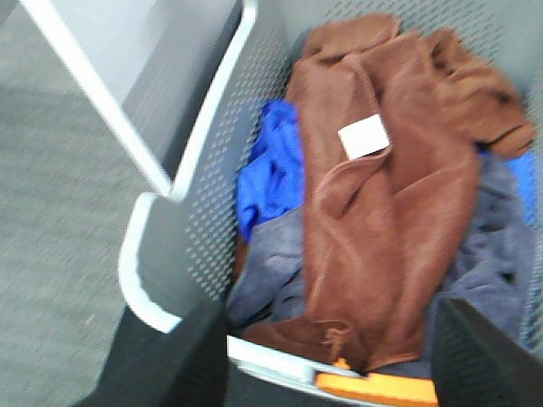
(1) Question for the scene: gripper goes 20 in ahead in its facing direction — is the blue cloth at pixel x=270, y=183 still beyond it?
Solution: no
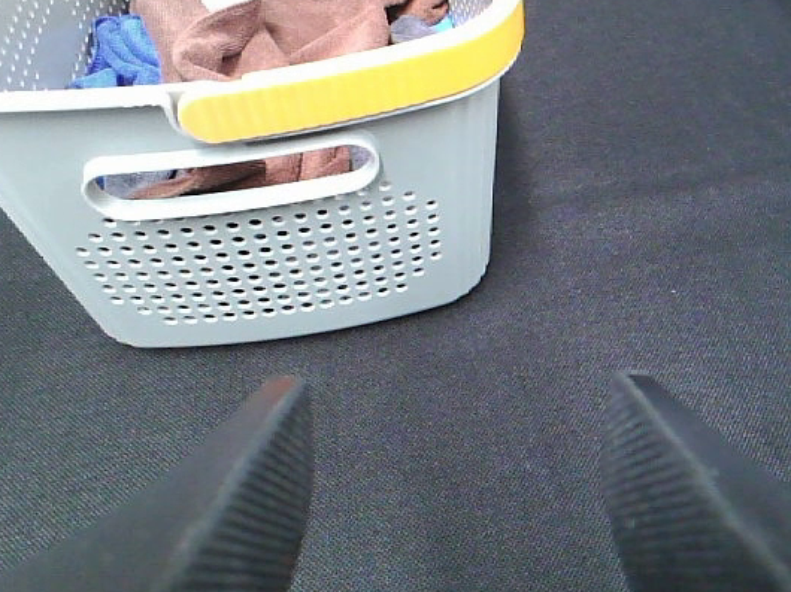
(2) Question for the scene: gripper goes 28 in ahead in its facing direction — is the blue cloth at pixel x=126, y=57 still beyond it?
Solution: no
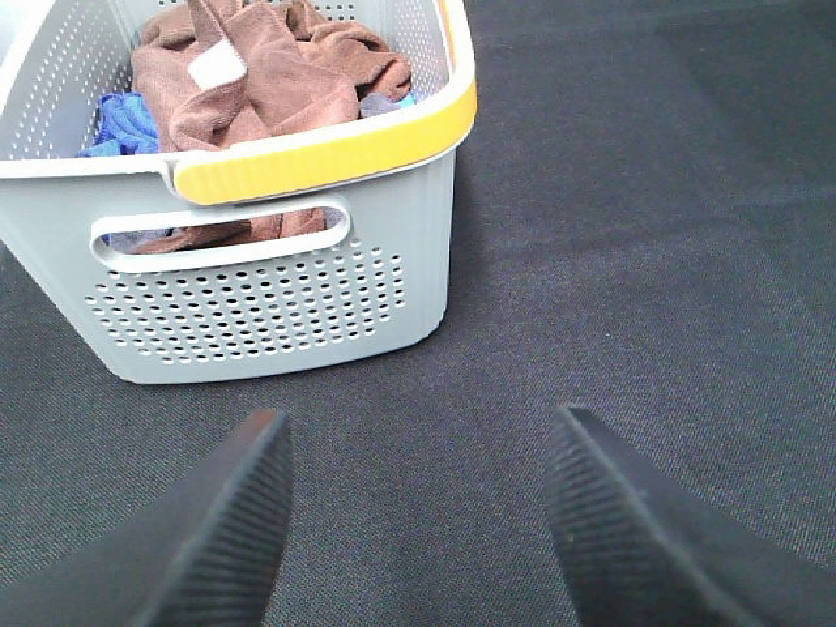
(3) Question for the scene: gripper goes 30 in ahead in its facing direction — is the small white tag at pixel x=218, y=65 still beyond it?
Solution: no
